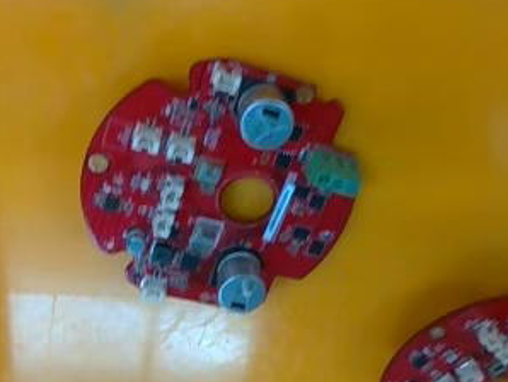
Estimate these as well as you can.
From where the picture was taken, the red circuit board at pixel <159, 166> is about 21.7 centimeters away.
